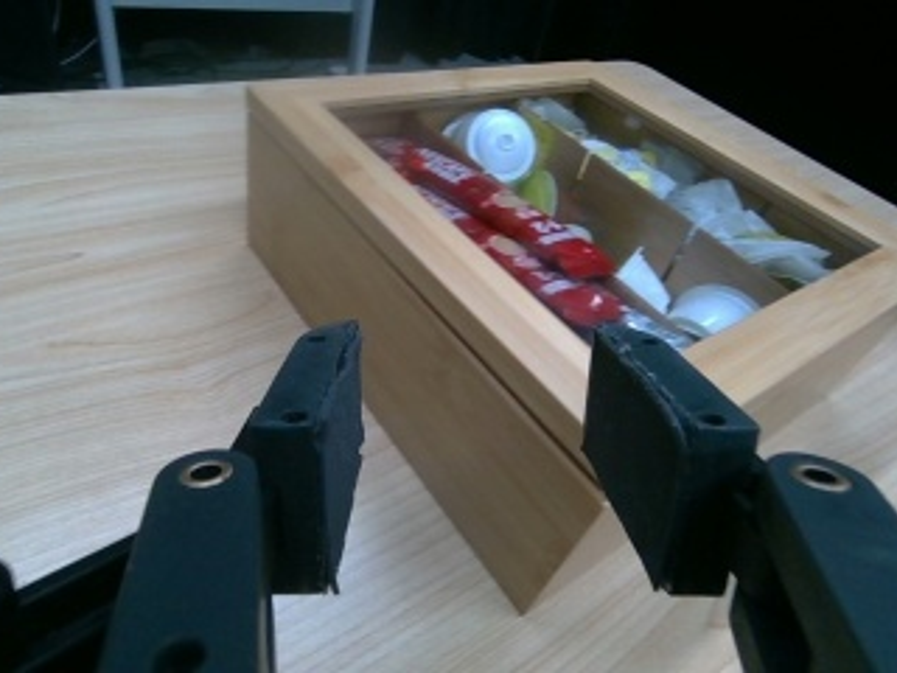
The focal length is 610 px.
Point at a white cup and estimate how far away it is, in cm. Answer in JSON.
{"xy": [489, 133], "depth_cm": 30.7}
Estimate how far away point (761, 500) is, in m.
0.067
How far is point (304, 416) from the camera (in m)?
0.074
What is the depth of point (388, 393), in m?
0.244
